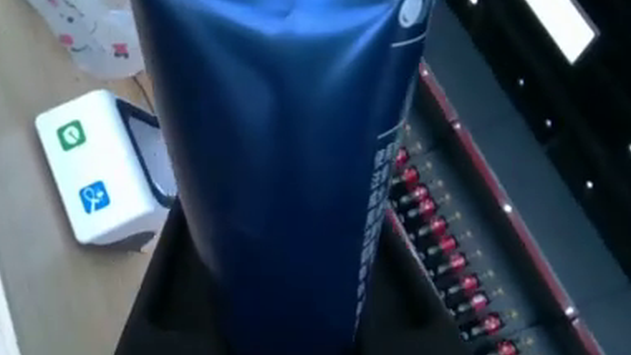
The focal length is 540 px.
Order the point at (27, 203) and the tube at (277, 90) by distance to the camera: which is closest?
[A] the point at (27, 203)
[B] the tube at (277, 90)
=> B
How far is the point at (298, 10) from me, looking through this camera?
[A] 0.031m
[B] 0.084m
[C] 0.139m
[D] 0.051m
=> D
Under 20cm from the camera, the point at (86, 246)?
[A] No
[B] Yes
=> A
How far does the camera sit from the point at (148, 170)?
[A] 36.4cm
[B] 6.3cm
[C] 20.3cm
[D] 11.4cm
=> A
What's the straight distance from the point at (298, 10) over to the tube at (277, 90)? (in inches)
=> 0.3in
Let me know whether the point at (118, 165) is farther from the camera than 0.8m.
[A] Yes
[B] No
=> B
